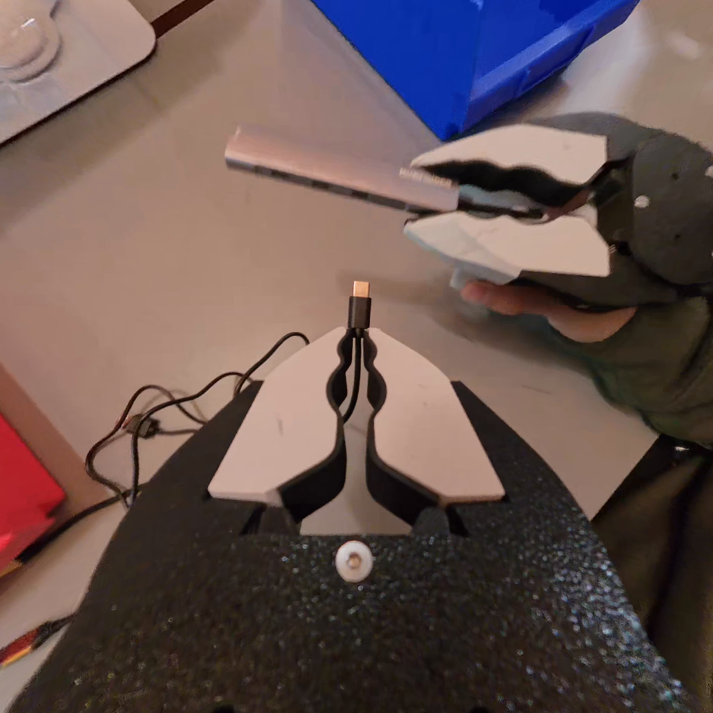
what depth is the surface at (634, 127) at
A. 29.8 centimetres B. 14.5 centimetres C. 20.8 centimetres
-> B
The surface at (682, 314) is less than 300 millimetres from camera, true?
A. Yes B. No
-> A
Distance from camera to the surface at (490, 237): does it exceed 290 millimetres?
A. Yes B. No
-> B
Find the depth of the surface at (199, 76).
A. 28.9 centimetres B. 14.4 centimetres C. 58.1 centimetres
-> A
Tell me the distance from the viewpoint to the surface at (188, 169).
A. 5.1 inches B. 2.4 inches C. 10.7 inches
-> C
